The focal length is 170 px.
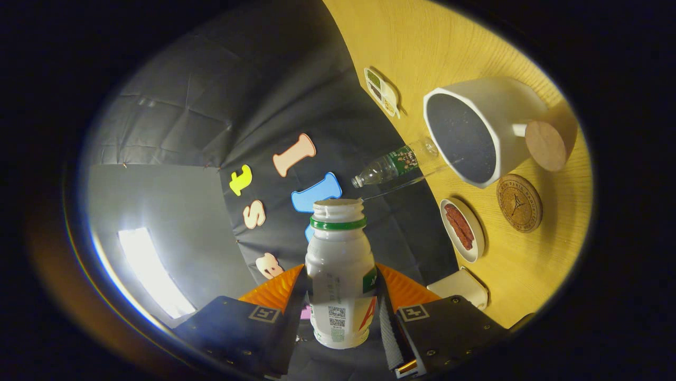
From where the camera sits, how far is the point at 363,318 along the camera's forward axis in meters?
0.104

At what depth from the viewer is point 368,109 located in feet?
2.441

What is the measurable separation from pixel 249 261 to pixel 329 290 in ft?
4.114

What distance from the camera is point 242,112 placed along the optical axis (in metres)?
0.710

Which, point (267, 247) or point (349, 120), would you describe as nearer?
point (349, 120)

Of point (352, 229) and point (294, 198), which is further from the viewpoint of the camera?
point (294, 198)

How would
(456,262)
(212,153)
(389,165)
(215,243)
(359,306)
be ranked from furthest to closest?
(215,243), (212,153), (456,262), (389,165), (359,306)

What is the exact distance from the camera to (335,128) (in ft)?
2.628

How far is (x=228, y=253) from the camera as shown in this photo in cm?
109.9

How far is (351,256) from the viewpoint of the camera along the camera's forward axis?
10.2 cm

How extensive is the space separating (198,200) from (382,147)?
4.435 ft

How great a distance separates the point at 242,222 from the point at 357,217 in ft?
3.901

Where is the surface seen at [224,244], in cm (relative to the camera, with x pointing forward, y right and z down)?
(110.2, -93.4, 42.9)

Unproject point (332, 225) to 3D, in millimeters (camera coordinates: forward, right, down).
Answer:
(103, -6, 19)

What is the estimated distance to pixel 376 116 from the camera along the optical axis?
2.424 feet

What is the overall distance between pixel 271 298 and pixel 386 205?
2.330 ft

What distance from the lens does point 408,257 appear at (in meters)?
0.712

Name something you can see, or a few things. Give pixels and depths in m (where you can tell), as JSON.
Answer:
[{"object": "white faceted ceramic cup", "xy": [489, 127]}, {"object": "round brown cork coaster", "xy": [519, 202]}, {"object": "table", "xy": [423, 42]}, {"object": "clear plastic bottle", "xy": [394, 163]}, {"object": "white plastic bottle", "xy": [338, 274], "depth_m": 0.099}, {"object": "small white oval dish", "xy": [463, 231]}]
